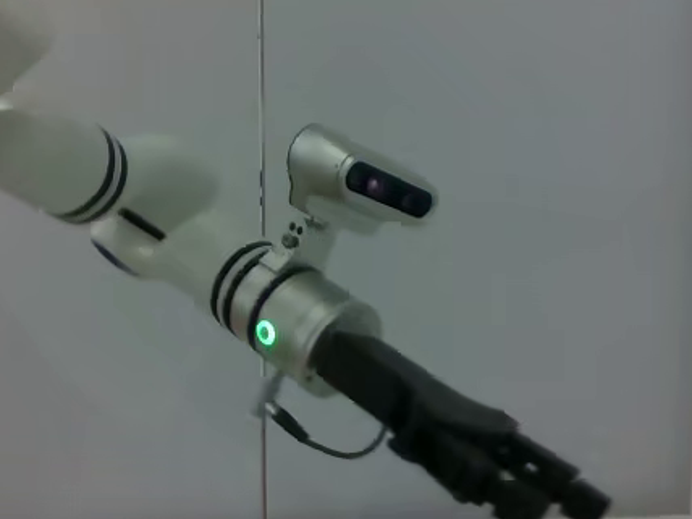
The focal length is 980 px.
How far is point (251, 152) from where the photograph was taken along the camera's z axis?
0.771 meters

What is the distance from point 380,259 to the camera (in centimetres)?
79.4

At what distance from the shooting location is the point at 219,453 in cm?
78.2

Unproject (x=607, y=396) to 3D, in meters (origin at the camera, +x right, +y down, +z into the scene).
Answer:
(0.220, 0.116, 0.834)

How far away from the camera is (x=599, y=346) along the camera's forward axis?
829mm

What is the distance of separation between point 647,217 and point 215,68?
1.224 ft

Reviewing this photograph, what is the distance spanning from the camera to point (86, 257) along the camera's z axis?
75.2 centimetres

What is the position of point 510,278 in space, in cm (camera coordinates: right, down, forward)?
(13.5, 1.6, 81.2)

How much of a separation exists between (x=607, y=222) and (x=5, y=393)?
0.505 meters

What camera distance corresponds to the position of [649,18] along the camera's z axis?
0.806m

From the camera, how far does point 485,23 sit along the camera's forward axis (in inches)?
30.97

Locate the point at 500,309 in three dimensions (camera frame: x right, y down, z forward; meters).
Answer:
(0.127, 0.042, 0.812)

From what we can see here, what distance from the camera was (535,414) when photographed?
82.3 cm

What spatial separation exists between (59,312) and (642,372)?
0.483 meters

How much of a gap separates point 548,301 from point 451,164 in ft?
0.461

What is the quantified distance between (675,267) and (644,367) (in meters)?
0.088

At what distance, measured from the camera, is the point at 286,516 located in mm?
791

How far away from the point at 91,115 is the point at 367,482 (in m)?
0.365
